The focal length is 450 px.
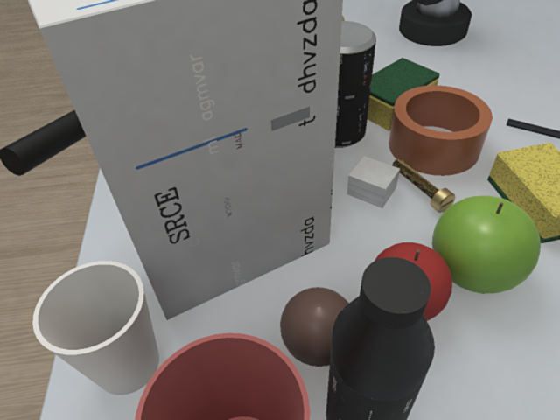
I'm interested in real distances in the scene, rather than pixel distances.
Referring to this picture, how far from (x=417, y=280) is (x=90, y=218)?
0.365 meters

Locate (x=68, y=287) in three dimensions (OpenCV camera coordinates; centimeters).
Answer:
(-14.4, 5.3, 31.1)

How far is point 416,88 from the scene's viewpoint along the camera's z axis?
1.687 feet

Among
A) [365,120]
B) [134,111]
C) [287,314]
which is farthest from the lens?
[365,120]

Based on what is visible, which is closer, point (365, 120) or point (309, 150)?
point (309, 150)

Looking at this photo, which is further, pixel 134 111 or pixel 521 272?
pixel 521 272

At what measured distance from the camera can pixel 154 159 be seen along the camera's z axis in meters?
0.270

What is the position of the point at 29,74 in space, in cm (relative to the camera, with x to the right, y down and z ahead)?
(-106.7, -57.6, 193.5)

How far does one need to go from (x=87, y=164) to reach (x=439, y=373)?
1414 millimetres

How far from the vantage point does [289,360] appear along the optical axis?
25.2 centimetres

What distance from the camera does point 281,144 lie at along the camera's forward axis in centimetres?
31.3

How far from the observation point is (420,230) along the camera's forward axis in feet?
1.419

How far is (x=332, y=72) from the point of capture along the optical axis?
29.5cm

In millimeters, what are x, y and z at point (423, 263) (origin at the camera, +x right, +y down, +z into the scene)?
(106, 40, 335)

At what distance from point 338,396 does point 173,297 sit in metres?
0.161

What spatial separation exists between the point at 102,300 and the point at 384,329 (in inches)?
8.61

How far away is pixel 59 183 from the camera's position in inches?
56.86

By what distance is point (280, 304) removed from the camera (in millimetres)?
383

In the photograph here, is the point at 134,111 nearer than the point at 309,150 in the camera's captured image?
Yes

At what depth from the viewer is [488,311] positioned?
0.370 meters

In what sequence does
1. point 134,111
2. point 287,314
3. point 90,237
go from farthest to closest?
1. point 90,237
2. point 287,314
3. point 134,111

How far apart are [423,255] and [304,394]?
0.153 m

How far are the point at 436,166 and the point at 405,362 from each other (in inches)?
12.05
